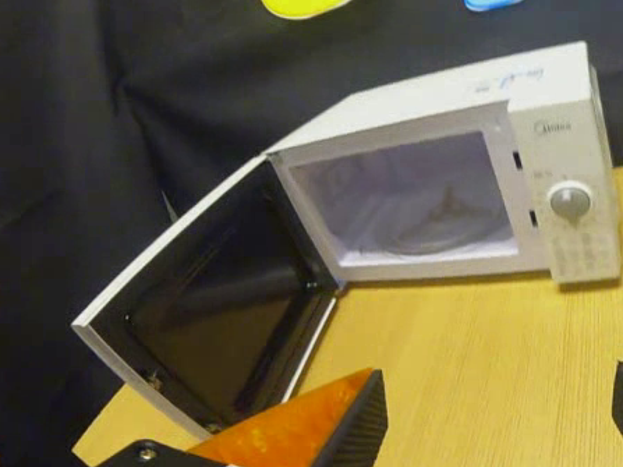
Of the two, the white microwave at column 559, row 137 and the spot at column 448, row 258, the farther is the spot at column 448, row 258.
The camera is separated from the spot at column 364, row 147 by 48 centimetres.
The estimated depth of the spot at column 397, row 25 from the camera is 70 centimetres.
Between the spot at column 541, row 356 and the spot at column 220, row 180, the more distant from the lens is the spot at column 220, row 180.
